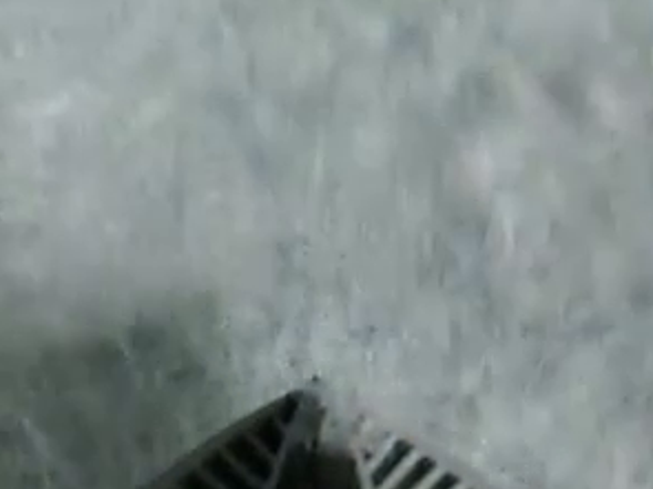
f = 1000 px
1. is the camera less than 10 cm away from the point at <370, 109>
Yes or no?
no
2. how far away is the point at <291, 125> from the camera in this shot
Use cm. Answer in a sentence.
Its depth is about 17.1 cm.
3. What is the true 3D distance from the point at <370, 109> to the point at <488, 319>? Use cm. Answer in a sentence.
I get 4.1 cm.
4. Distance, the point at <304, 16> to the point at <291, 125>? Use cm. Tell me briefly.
Close to 2.0 cm.
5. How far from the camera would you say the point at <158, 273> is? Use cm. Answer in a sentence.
The point at <158, 273> sits about 16.6 cm away.
